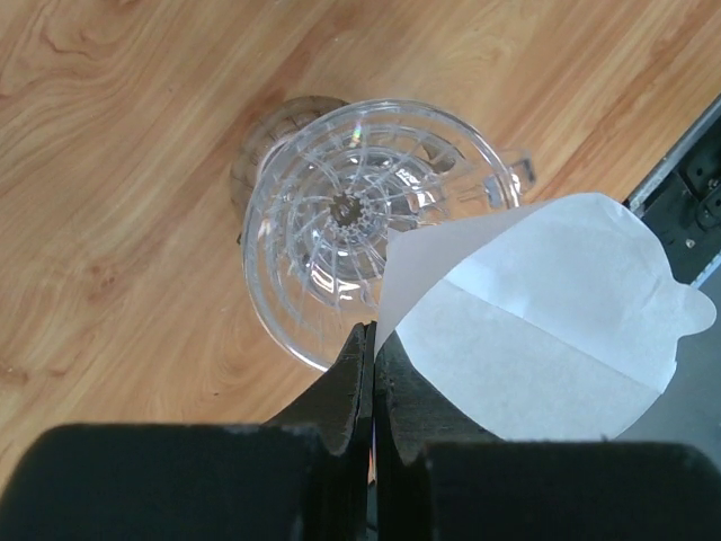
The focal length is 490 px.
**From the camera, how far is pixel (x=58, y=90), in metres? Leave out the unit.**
0.282

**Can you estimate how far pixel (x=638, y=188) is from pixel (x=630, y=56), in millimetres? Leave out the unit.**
107

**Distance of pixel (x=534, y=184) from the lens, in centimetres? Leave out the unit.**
37.7

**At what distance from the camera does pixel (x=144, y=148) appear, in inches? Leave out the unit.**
11.9

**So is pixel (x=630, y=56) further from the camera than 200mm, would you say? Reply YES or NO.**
YES

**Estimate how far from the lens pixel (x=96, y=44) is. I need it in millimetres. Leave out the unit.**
280

